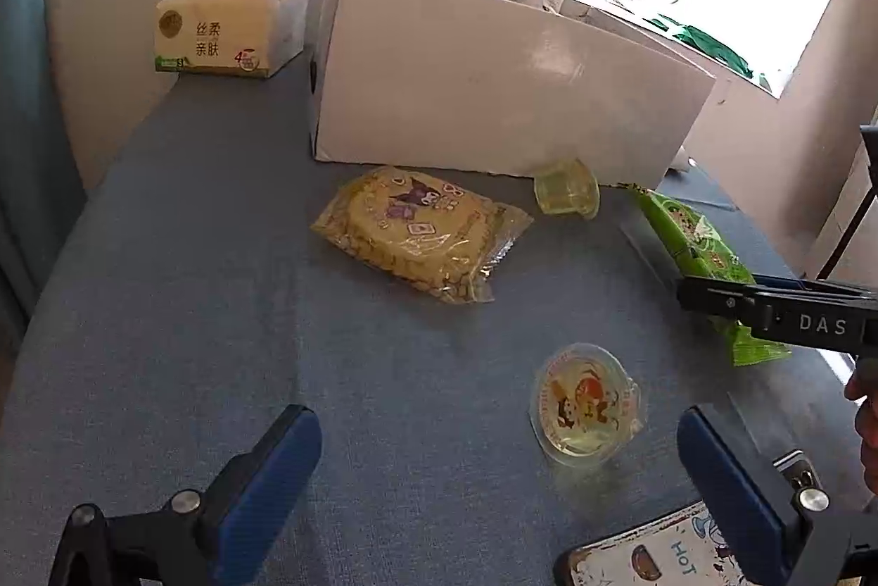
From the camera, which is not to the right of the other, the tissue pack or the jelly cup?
the tissue pack
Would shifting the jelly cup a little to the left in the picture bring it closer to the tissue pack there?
yes
